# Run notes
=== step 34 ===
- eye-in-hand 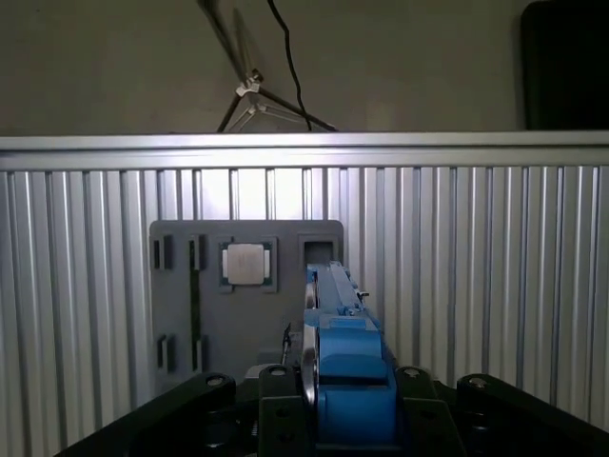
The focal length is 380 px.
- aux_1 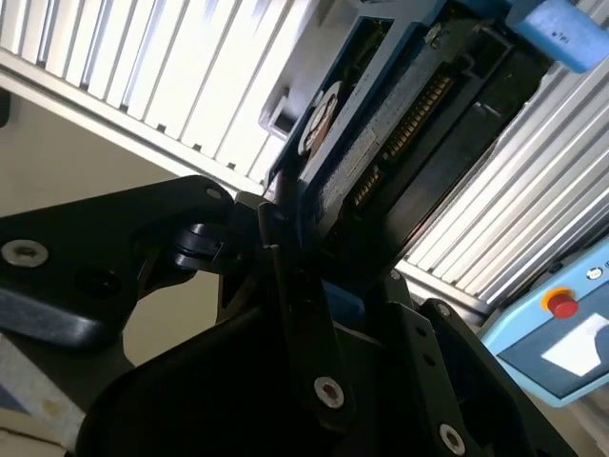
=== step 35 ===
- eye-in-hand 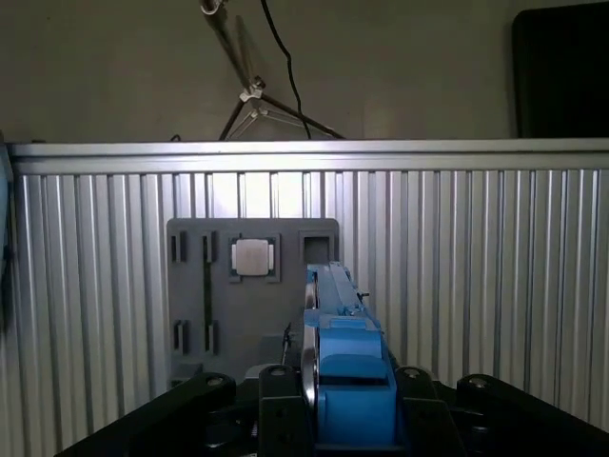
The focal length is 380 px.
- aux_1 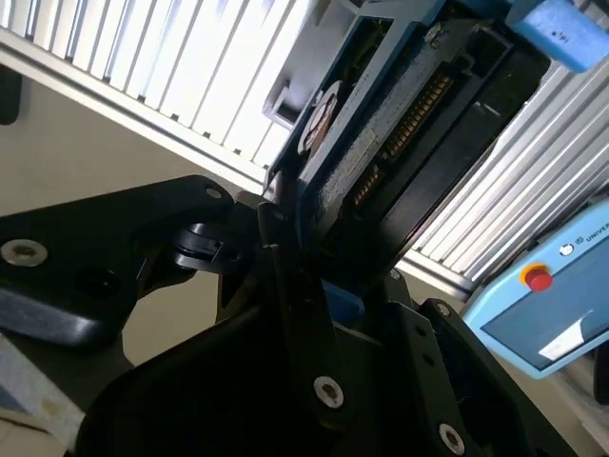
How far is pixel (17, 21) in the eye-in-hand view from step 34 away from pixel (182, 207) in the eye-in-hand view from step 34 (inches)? 52.7 inches
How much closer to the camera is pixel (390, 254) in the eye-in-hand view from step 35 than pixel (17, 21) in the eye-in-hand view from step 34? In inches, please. 30.1 inches
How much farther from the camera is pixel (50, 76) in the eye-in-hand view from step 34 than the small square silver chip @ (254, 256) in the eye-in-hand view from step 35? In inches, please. 30.7 inches
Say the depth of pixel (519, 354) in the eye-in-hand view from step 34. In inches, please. 16.8 inches
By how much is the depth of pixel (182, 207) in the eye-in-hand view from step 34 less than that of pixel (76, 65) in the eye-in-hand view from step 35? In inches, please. 34.1 inches
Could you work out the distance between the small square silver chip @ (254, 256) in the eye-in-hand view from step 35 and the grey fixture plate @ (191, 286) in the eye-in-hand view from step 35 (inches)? 3.4 inches
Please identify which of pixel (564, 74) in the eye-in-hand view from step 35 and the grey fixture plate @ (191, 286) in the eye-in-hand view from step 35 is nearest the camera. The grey fixture plate @ (191, 286) in the eye-in-hand view from step 35
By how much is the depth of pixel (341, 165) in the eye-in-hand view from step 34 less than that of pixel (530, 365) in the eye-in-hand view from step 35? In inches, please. 2.5 inches
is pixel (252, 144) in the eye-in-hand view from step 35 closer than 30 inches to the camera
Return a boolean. True
